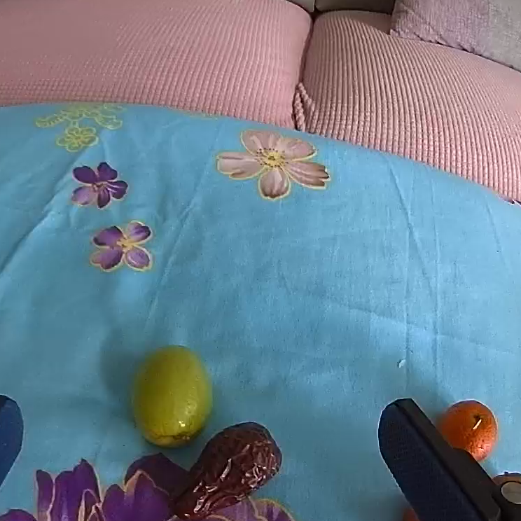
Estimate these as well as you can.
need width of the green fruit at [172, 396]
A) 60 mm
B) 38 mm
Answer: B
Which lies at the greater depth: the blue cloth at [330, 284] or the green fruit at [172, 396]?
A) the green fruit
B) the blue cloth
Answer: B
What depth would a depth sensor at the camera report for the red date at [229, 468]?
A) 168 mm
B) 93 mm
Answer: A
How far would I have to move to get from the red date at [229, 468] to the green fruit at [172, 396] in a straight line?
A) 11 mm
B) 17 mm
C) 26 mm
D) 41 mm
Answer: D
